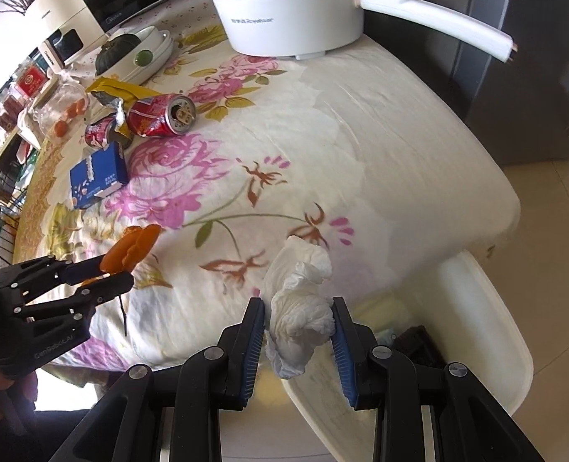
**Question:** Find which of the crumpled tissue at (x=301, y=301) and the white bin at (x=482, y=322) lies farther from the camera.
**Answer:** That would be the white bin.

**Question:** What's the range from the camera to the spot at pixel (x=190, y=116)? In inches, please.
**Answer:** About 10.7 in from the camera.

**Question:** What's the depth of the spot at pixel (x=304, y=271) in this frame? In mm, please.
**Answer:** It's 121 mm away.

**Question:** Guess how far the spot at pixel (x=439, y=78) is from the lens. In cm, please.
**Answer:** 33.9 cm, roughly.

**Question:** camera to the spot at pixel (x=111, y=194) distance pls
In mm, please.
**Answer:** It's 272 mm away.

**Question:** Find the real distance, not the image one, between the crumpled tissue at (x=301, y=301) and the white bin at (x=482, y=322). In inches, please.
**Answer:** 9.8 in

